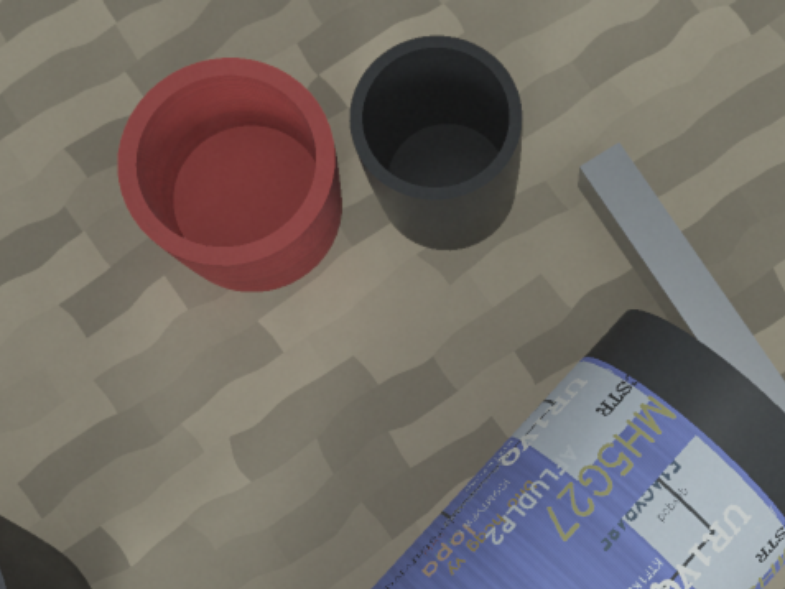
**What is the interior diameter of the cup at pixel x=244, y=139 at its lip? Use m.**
0.042

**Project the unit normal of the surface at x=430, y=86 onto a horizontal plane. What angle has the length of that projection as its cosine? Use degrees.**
2

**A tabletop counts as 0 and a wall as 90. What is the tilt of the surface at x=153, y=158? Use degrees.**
86

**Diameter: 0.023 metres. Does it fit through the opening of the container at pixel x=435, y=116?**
yes

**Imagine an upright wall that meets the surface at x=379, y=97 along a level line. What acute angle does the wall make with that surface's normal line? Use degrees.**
89

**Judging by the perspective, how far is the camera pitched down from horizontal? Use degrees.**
75

